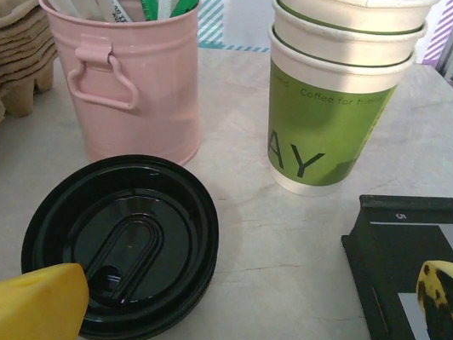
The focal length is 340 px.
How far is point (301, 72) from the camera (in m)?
0.183
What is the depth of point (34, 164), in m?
0.251
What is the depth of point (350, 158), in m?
0.227
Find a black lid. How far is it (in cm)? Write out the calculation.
Pixel: (121, 246)
Opposite edges: (66, 178), (189, 311)
Apparent span = sqrt((189 - 66)**2 + (311 - 178)**2) = 181 px
Real span ~ 9.2 cm
Depth = focal length * real span / apparent span = 340 * 9.2 / 181 = 17.3 cm
